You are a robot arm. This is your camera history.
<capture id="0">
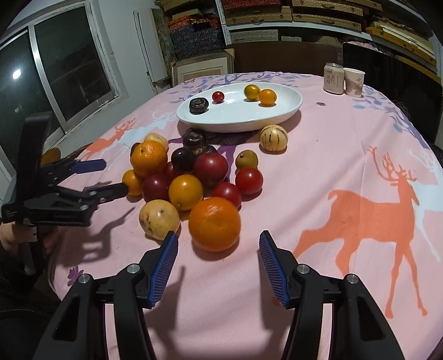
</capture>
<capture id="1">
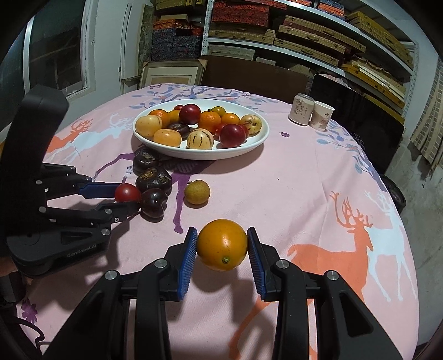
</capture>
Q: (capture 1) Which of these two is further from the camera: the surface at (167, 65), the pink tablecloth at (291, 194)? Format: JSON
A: {"answer": "surface at (167, 65)"}
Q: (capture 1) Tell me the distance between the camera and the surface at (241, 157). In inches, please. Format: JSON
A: {"answer_in": 10.8}
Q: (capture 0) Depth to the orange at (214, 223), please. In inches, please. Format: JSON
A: {"answer_in": 5.2}
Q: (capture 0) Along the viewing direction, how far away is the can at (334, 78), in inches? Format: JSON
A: {"answer_in": 14.5}
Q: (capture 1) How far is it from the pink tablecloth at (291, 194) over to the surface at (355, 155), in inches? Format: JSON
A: {"answer_in": 11.4}
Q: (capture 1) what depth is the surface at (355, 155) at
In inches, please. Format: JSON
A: {"answer_in": 13.3}
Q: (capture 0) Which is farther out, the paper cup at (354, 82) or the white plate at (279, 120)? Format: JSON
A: {"answer": "paper cup"}
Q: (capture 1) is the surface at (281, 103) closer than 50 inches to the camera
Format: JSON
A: {"answer": true}
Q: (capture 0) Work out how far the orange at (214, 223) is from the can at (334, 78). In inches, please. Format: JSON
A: {"answer_in": 20.3}
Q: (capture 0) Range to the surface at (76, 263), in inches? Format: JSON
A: {"answer_in": 5.8}
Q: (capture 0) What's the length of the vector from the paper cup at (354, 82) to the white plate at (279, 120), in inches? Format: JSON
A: {"answer_in": 14.4}
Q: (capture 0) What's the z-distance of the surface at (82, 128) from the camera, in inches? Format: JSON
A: {"answer_in": 38.4}
